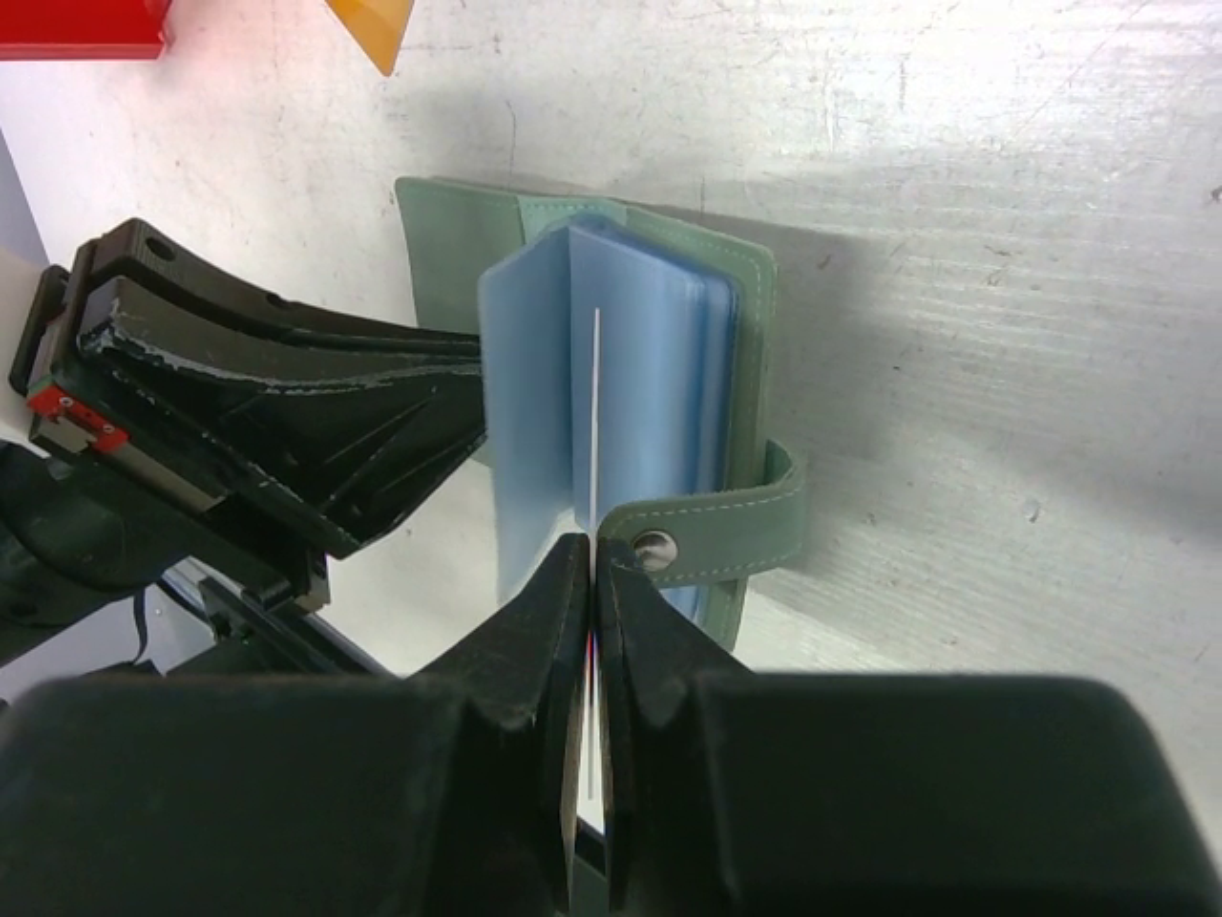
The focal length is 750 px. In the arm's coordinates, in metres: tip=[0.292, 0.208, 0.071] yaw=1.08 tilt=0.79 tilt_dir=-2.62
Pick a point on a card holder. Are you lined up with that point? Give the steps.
Card holder: at (697, 539)
Where the gripper would land if lowered vertically: (698, 480)
Error right in the image ≈ 0.015 m
Error up in the image ≈ 0.001 m
Image right, in the arm's axes = (cos(yaw), sin(yaw)) = (cos(1.08), sin(1.08)) = (0.471, 0.882)
Image up, in the arm's axes = (-sin(yaw), cos(yaw)) = (-0.882, 0.471)
Move = error right · image right + error up · image up = 0.015 · (0.471, 0.882) + 0.001 · (-0.882, 0.471) = (0.006, 0.014) m
Goal = tip + move = (0.292, 0.208) + (0.006, 0.014) = (0.298, 0.222) m
Length of the move = √(0.006² + 0.014²) = 0.015 m
Lined up (within 0.02 m)? 0.015 < 0.02, so yes
